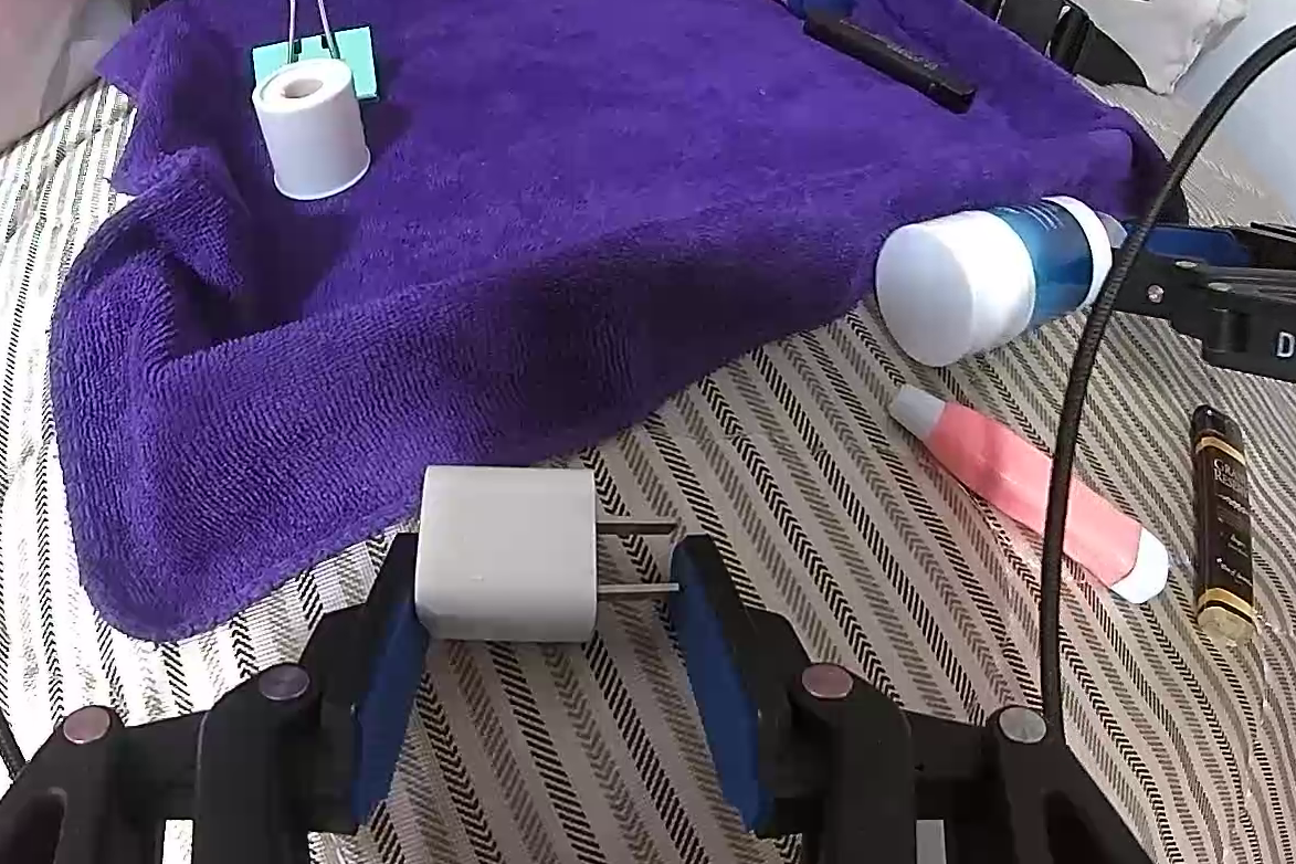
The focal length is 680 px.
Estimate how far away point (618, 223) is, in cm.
17.4
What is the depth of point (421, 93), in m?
0.212
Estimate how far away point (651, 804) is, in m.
0.100
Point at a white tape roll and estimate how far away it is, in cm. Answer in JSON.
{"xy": [308, 134], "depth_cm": 16.3}
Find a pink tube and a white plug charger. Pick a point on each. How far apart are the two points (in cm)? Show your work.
Pink tube: at (1026, 493), depth ≈ 12.4 cm
White plug charger: at (507, 554), depth ≈ 10.4 cm
Difference across the image ≈ 11.4 cm
Depth difference = 12.4 - 10.4 = 2.0 cm
Straight-line distance = sqrt(difference across the image^2 + depth difference^2) = sqrt(11.4^2 + 2.0^2) = 11.6 cm
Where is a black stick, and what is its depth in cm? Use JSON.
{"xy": [888, 56], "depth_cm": 23.5}
